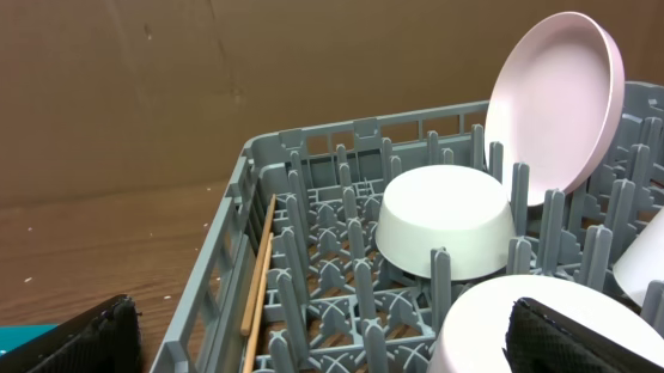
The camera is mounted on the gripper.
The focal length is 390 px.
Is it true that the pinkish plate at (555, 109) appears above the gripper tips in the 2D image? Yes.
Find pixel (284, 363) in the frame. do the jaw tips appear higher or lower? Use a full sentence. The jaw tips are higher in the frame.
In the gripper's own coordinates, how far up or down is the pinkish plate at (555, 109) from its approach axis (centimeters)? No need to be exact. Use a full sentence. The TCP, moving up or down in the gripper frame to center on the pinkish plate at (555, 109), needs to go 3 centimeters down.
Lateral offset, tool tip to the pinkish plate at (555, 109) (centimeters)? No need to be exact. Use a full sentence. Centering the tool tip on the pinkish plate calls for a sideways translation of 23 centimeters to the right.
